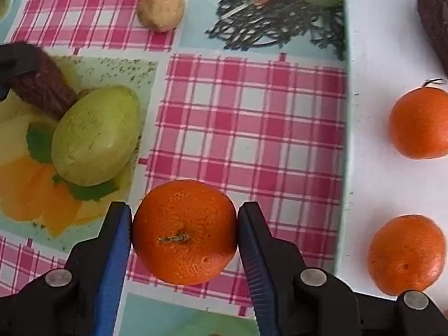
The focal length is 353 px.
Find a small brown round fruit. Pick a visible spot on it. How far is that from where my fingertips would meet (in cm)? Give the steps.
Where the fingertips would meet: at (183, 218), depth ≈ 12.9 cm
Small brown round fruit: at (161, 9), depth ≈ 18.0 cm
Ahead = object depth - fingertip depth = 18.0 - 12.9 = 5.1 cm
Right of the fingertips ≈ -1.2 cm
Down from the fingertips ≈ -9.6 cm
Total distance = √(ahead² + right² + down²) = √(5.1² + (-1.2)² + (-9.6)²) = 10.9 cm
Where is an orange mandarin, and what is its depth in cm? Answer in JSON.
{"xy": [183, 233], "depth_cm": 10.8}
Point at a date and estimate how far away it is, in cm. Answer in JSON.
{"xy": [45, 88], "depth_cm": 18.1}
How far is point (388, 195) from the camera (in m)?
0.142
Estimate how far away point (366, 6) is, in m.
0.168
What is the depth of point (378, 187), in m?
0.145
